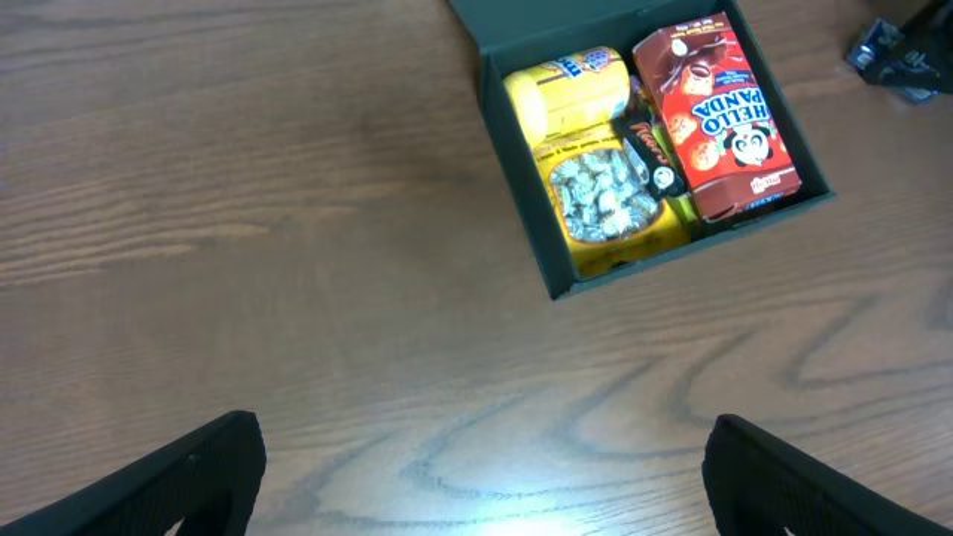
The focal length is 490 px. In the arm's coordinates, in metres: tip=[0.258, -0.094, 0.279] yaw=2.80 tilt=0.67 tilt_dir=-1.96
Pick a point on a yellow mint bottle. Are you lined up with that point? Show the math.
Yellow mint bottle: pixel (568, 91)
Where the gripper would land if lowered vertically: (462, 390)
Gap right in the image ~ 0.073 m
Gap up in the image ~ 0.215 m
Image right, in the arm's axes = (cos(yaw), sin(yaw)) = (cos(2.80), sin(2.80)) = (-0.942, 0.335)
Image up, in the arm's axes = (-sin(yaw), cos(yaw)) = (-0.335, -0.942)
Move = gap right * image right + gap up * image up = 0.073 * (-0.942, 0.335) + 0.215 * (-0.335, -0.942) = (-0.141, -0.178) m
Goal = tip + move = (0.258, -0.094) + (-0.141, -0.178) = (0.117, -0.272) m
Distance to move = sqrt((-0.141)**2 + (-0.178)**2) = 0.227 m
Lined up (within 0.02 m)? 0.227 >= 0.02, so no
